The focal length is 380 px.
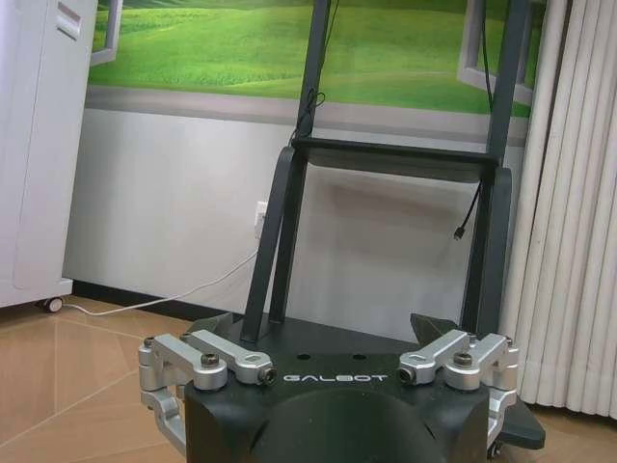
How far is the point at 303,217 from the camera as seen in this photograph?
1.214 meters

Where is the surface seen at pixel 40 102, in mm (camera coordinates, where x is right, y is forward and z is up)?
(-692, 988, 348)

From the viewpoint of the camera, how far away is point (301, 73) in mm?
1210

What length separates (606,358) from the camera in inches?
35.53

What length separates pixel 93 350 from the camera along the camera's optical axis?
3.063 feet

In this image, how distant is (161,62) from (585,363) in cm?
155.1

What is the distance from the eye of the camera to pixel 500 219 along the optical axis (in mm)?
831

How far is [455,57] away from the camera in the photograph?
3.659 ft

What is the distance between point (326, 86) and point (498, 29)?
0.524 metres

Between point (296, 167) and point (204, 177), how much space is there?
375 millimetres

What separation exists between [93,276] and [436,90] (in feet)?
4.370

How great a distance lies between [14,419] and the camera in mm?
620

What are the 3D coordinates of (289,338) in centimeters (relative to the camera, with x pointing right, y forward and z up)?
(-3.5, 98.8, -27.1)

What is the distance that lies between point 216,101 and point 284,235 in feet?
1.776

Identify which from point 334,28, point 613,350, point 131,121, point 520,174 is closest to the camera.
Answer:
point 613,350

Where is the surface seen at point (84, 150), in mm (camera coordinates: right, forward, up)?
(-804, 1379, 307)

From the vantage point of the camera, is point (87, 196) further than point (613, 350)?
Yes

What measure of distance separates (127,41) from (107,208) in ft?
1.977

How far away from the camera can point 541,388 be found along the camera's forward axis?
0.921 m

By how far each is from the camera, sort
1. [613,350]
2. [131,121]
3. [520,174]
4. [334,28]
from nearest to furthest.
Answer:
[613,350] → [520,174] → [334,28] → [131,121]

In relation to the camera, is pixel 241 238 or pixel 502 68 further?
pixel 241 238

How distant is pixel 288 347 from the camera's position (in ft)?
2.977

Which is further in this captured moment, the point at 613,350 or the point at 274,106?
the point at 274,106
